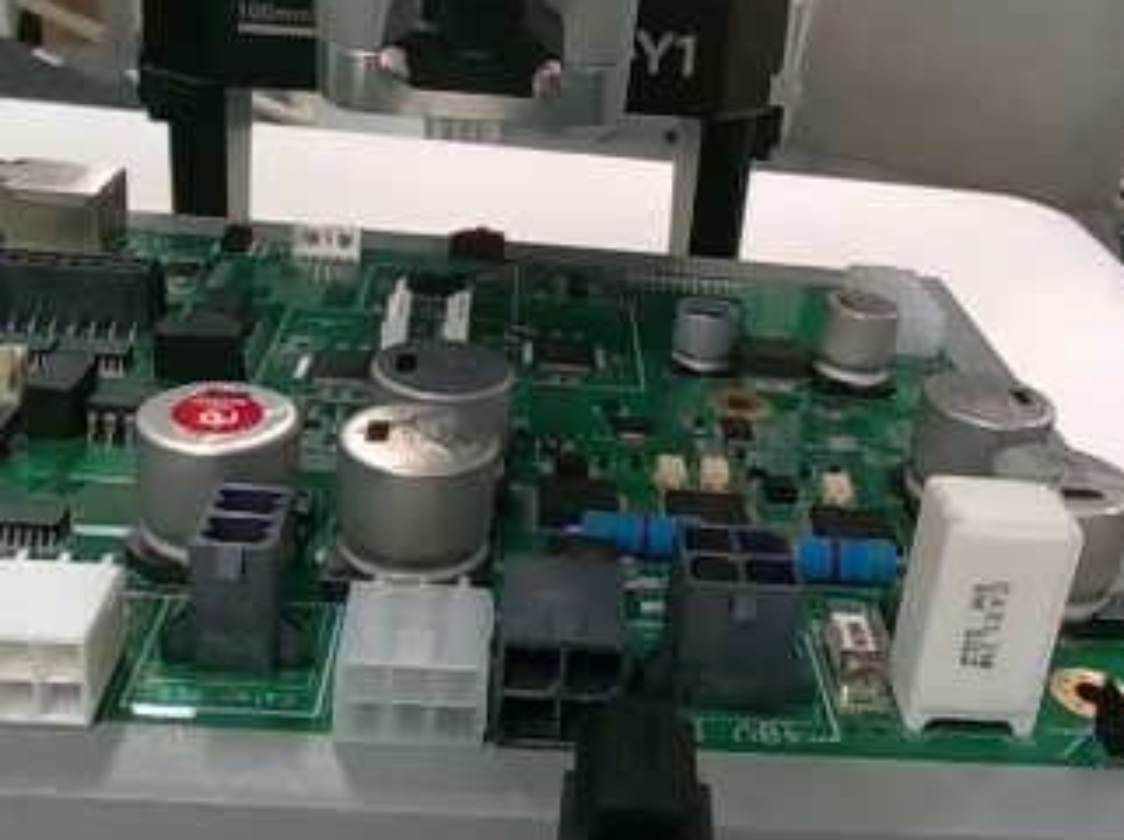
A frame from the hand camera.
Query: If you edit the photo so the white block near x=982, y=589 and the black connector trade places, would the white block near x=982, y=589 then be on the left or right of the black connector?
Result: left
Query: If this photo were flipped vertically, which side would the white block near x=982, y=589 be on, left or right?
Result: right
